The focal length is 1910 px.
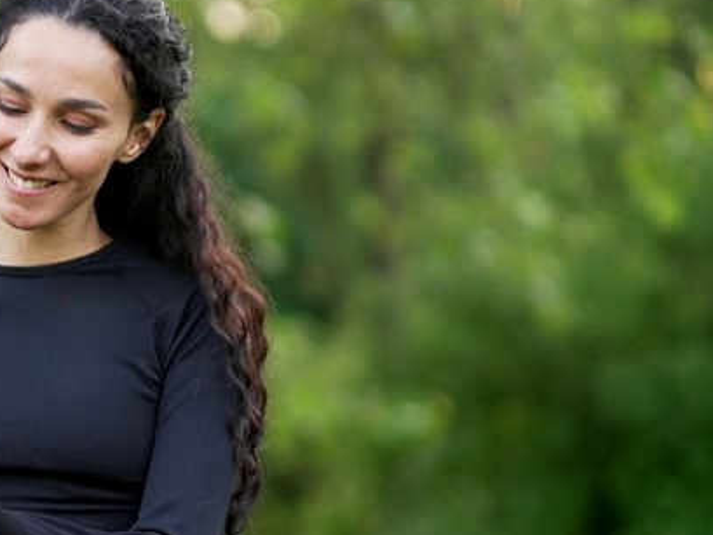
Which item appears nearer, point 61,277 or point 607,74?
point 61,277

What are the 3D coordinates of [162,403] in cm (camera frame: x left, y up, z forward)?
(36, -25, 354)

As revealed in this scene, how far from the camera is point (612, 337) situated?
15.0 metres

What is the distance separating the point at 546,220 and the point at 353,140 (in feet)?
20.4

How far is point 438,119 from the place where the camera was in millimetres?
16945

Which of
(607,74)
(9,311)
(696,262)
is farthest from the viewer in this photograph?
(696,262)

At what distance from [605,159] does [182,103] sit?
11.2 metres

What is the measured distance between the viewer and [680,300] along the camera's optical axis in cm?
1459

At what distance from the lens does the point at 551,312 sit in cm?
1249

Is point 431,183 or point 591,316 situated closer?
point 591,316

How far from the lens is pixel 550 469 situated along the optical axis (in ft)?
50.2

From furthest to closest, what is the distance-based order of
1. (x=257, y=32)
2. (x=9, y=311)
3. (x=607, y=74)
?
(x=257, y=32), (x=607, y=74), (x=9, y=311)

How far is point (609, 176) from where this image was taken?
1503 cm

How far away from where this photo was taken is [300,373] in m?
16.2

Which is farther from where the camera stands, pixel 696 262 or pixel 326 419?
pixel 696 262

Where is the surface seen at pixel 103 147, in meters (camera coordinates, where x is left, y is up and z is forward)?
(0.47, 0.23, 3.59)

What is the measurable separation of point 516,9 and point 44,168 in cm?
1265

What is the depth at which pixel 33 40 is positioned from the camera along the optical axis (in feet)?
11.7

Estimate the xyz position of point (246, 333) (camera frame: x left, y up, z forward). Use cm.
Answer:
(21, -13, 373)

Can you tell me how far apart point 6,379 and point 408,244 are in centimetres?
1475

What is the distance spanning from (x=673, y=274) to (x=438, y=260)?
6.55 ft

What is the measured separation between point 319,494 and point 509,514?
6167mm

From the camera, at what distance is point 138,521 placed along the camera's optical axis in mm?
3321
